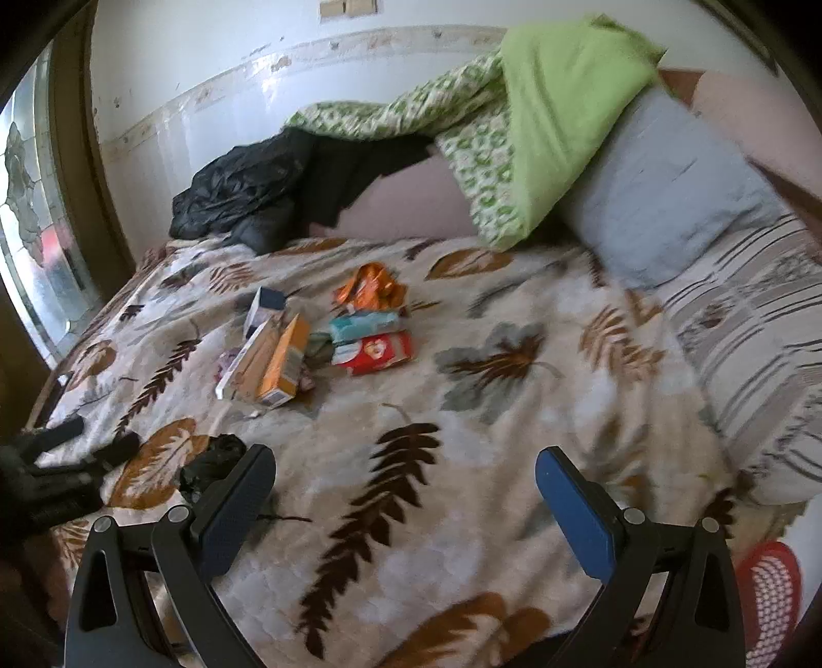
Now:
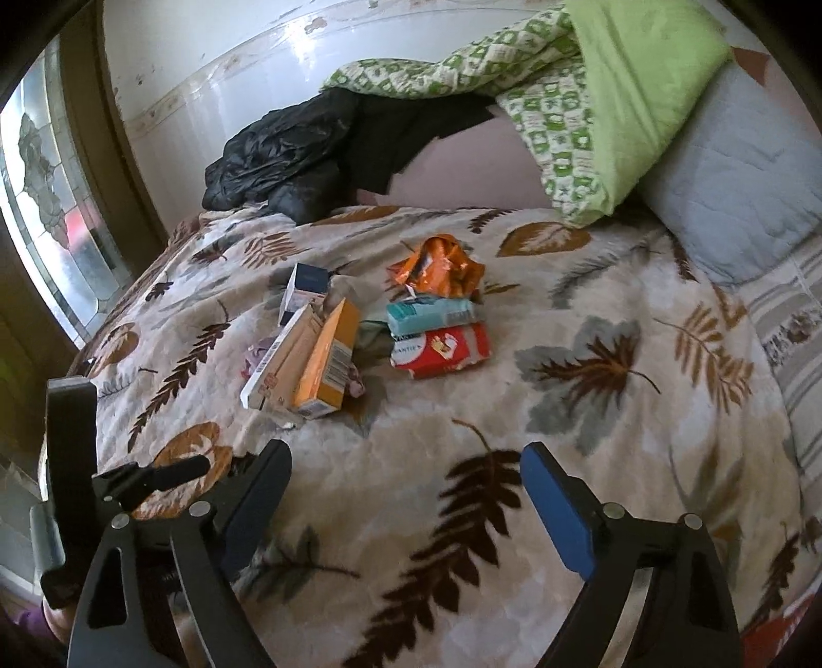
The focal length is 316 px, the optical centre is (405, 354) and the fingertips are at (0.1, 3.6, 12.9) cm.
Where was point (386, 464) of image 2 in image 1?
[330, 437]
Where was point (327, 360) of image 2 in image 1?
[284, 361]
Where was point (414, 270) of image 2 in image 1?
[352, 291]
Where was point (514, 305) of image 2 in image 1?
[437, 318]
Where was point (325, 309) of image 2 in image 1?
[282, 324]
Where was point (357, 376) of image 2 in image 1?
[308, 374]
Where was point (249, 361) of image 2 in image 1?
[221, 365]
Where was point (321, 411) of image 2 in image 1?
[280, 401]
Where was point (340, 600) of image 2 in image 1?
[297, 543]
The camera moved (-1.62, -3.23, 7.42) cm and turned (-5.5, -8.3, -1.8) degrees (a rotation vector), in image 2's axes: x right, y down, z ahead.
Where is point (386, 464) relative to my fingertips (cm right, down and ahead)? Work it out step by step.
Same point in image 1: (330, 437)
Lens distortion: small
Without the rotation = (330, 437) rotated by (5.5, 8.3, 1.8) degrees = (376, 402)
Disparity in y = 402 − 464 = -62 px
Pixels from centre = 402 − 354 = 48 px
Depth = (focal length × move down − pixels from centre × move ahead) ÷ disparity = (316 × (-3.23) − 48 × 7.42) ÷ (-62) = (-1020.68 − 356.16) ÷ (-62) = -1376.84 ÷ (-62) = 22.2 cm
Right of the camera ≈ -1.4 cm
Down from the camera ≈ 8.1 cm
From the fingertips = (right, down, depth) − fingertips = (-1.4, 8.1, 22.2) − (0.1, 3.6, 12.9) = (-1.5, 4.5, 9.3) cm
Would the fingertips close on that exact spot? no
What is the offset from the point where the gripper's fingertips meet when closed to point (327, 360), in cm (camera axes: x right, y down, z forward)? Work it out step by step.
Same point in image 1: (284, 361)
Lens distortion: small
Without the rotation = (284, 361) rotated by (5.5, 8.3, 1.8) degrees = (334, 328)
Disparity in y = 328 − 360 = -32 px
Pixels from centre = 328 − 354 = -26 px
Depth = (focal length × move down − pixels from centre × move ahead) ÷ disparity = (316 × (-3.23) − (-26) × 7.42) ÷ (-32) = (-1020.68 − (-192.92)) ÷ (-32) = -827.76 ÷ (-32) = 25.9 cm
Right of the camera = (x − centre x) × depth ÷ focal length = (327 − 405) × 25.9 ÷ 316 = -6.4 cm
Down from the camera = (y − centre y) × depth ÷ focal length = (360 − 354) × 25.9 ÷ 316 = 0.5 cm
From the fingertips = (right, down, depth) − fingertips = (-6.4, 0.5, 25.9) − (0.1, 3.6, 12.9) = (-6.5, -3.1, 13.0) cm
Would the fingertips close on that exact spot? no
